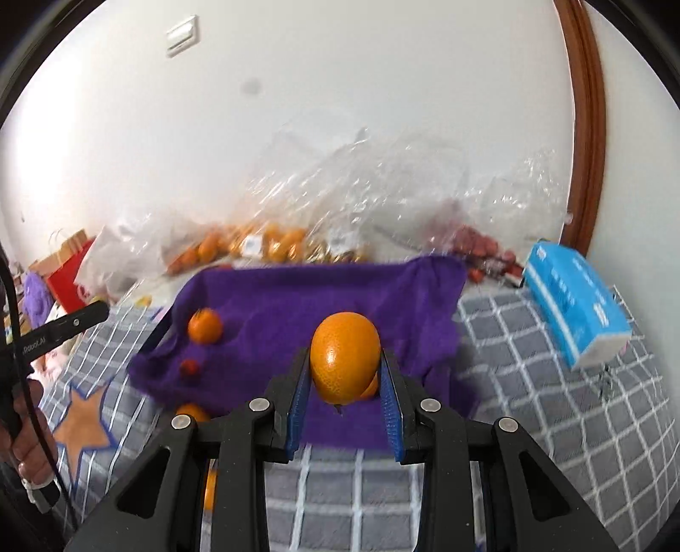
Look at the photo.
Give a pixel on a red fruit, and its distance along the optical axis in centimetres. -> (x=189, y=367), 23.3 cm
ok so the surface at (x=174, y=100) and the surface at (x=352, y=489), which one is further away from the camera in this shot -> surface at (x=174, y=100)
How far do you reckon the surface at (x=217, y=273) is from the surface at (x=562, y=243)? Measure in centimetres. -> 68.2
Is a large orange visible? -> Yes.
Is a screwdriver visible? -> No.
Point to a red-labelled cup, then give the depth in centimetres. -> Not in the image.
